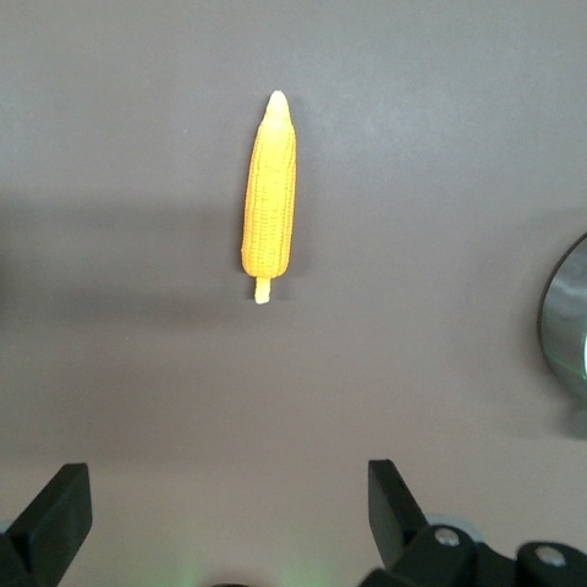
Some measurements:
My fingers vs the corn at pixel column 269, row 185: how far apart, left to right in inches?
The arm's lateral step to align the jaws with the corn at pixel column 269, row 185 is 0.8 in right.
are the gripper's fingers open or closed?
open, spread apart
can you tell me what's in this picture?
a yellow toy-looking ear of corn lies on a plain grey surface, with a shiny metal object partly in view at the right and black gripper fingers at the bottom.
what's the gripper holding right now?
nothing, it's empty
